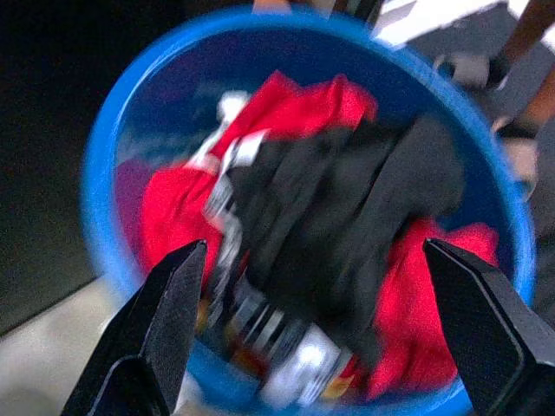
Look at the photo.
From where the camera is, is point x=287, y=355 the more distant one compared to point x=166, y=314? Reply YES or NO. YES
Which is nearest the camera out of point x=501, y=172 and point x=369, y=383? point x=369, y=383
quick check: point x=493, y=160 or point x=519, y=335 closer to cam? point x=519, y=335
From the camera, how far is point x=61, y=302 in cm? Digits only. 63.9
